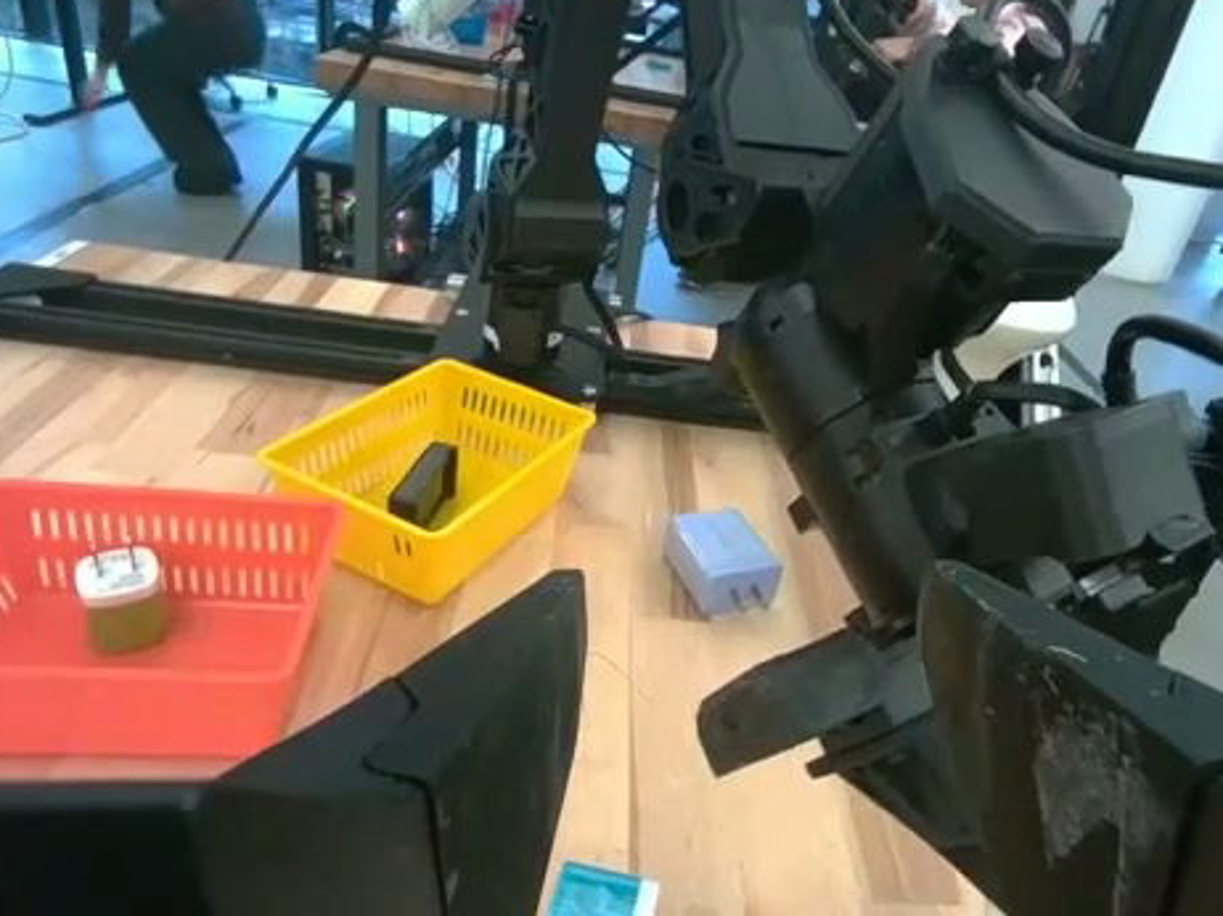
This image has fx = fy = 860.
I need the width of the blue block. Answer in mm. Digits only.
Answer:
58
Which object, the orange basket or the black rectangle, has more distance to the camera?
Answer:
black rectangle
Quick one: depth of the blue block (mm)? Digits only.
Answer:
457
